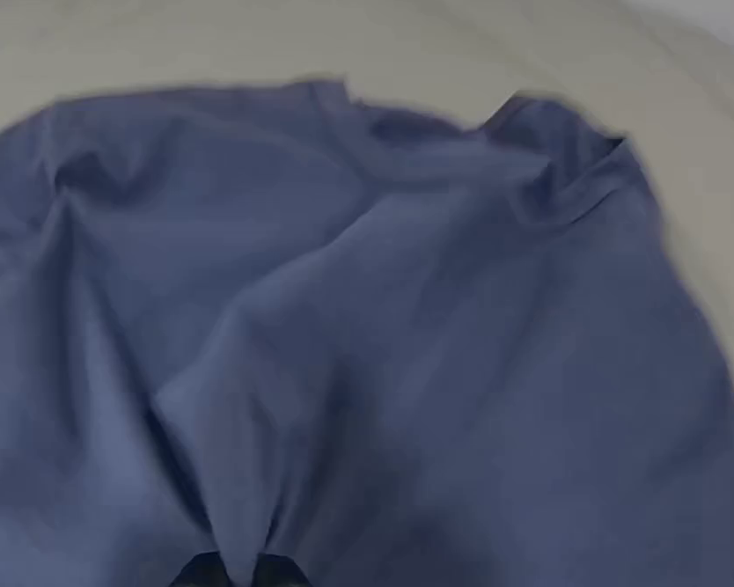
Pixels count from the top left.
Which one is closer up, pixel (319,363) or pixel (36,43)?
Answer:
Pixel (319,363)
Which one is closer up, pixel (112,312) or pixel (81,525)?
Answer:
Pixel (81,525)
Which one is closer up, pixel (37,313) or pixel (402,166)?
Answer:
Pixel (37,313)
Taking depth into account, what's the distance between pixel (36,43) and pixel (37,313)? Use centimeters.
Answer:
Approximately 31.1 centimeters
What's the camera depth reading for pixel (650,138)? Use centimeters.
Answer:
Approximately 30.6 centimeters
